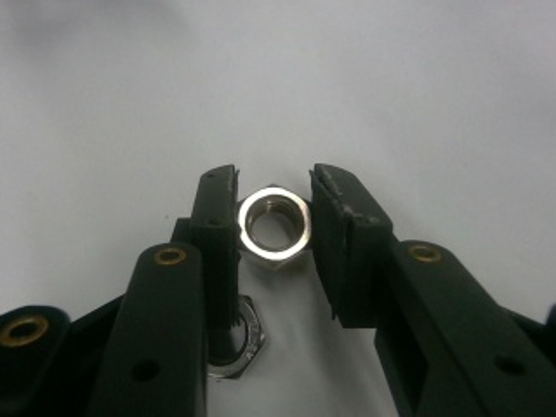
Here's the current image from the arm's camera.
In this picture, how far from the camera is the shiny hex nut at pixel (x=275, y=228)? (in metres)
approx. 0.101 m
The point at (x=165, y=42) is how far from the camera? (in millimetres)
approx. 143 mm
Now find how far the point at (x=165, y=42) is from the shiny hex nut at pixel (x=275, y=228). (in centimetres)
approx. 9.2 cm
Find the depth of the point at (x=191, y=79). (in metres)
approx. 0.136 m
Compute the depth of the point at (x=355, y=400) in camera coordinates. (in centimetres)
approx. 9.8 cm
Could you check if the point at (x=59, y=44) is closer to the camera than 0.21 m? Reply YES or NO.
YES
